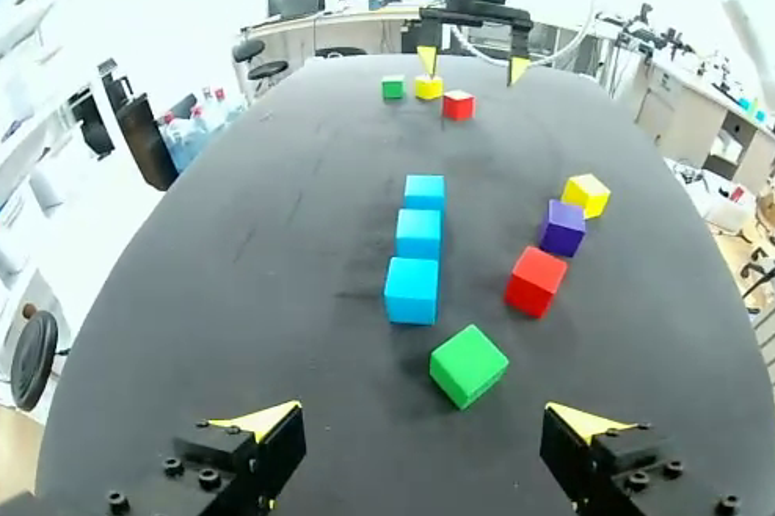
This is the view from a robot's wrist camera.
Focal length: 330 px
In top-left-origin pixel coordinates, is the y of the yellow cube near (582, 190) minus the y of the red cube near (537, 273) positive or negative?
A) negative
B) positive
A

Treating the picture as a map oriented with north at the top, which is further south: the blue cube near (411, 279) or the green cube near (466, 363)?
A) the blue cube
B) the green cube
B

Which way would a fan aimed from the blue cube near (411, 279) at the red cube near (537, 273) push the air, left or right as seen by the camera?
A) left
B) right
B

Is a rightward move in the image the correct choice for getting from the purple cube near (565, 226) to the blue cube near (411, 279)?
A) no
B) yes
A

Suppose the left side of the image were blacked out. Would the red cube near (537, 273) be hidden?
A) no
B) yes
A

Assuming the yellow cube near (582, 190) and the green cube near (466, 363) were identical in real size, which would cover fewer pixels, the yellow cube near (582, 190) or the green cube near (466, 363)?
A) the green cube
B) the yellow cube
B

